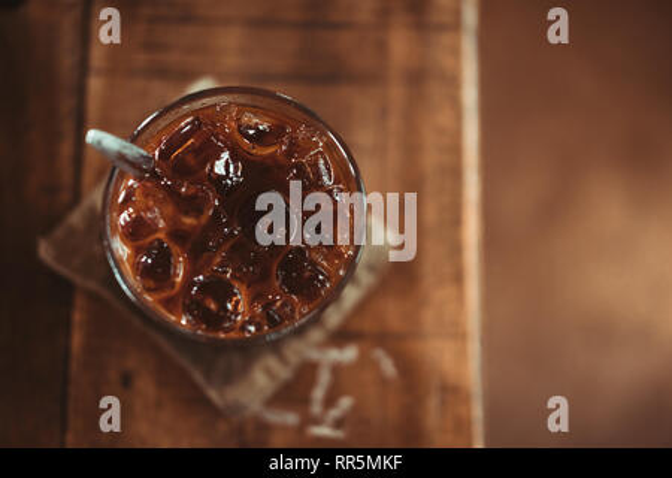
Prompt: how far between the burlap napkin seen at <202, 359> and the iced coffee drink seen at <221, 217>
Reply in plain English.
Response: Approximately 67 mm.

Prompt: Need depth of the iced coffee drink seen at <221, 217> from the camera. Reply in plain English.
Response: Somewhere near 314 mm.

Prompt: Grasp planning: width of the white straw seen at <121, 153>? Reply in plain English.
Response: Just about 8 mm.

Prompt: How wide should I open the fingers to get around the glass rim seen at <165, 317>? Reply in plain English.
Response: My estimate is 83 mm.

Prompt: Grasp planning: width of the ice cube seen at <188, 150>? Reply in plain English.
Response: Probably around 22 mm.

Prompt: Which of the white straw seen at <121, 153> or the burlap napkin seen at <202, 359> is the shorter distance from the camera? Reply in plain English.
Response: Pretty sure it's the white straw.

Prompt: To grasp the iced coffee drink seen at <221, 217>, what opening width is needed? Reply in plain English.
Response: About 81 mm.

